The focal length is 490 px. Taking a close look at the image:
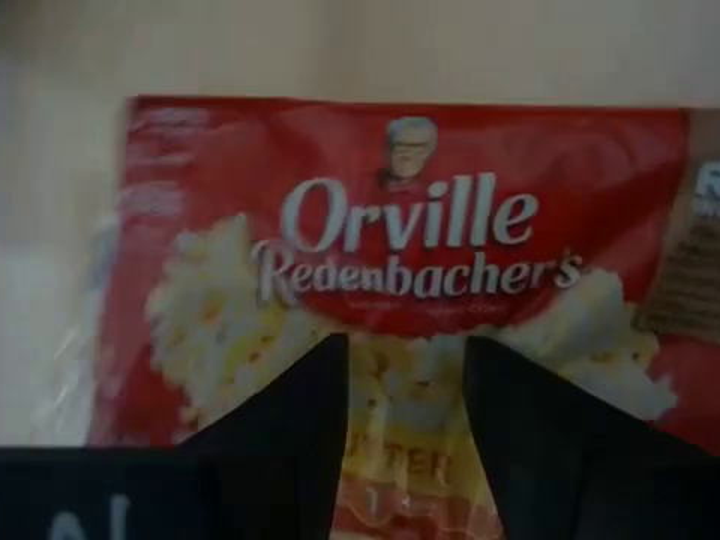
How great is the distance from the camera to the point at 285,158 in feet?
0.370

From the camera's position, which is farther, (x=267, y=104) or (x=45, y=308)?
(x=45, y=308)

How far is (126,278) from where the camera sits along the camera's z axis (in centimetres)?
12.3

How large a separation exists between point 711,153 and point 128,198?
0.422ft

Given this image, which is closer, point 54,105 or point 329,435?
point 329,435

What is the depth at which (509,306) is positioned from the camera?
101mm

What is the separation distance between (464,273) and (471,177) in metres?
0.020

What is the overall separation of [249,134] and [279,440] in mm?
79

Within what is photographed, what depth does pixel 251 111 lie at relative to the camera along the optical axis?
0.117 m

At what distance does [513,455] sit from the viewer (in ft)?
0.255

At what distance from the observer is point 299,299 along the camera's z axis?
11.2 cm

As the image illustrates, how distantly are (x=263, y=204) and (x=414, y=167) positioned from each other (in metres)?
0.036

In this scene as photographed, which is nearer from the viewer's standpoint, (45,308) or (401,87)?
(401,87)

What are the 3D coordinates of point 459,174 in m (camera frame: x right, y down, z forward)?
(0.021, -0.020, 0.101)

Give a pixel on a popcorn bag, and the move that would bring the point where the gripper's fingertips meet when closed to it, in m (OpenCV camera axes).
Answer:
(404, 270), offset (-0.003, -0.020, -0.003)

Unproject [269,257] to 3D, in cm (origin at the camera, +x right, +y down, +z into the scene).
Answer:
(-2.1, -0.3, 11.4)

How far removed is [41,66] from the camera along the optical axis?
148 millimetres

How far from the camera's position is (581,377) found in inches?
3.83
